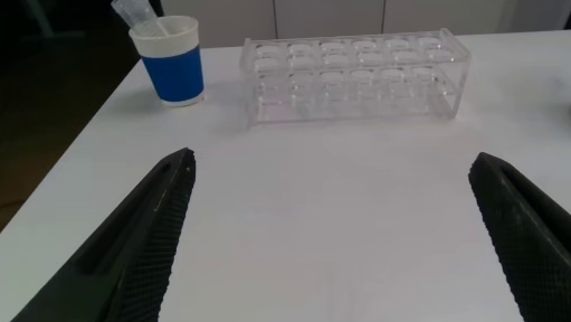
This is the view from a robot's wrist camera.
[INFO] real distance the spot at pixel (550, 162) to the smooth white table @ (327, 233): 0.231 m.
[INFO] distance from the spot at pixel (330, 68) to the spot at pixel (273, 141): 0.097 m.
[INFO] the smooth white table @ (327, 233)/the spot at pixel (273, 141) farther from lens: The spot at pixel (273, 141).
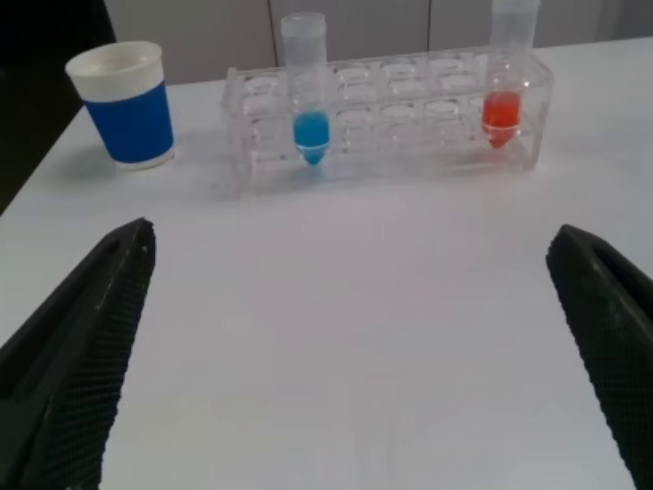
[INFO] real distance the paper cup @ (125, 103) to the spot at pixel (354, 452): 0.325 m.
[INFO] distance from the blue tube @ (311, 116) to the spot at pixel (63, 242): 0.210 m.
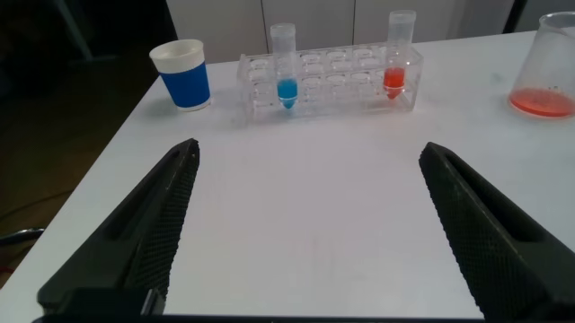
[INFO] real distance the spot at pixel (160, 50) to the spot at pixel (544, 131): 0.521 m.
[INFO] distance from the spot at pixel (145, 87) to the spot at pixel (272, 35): 2.332 m.
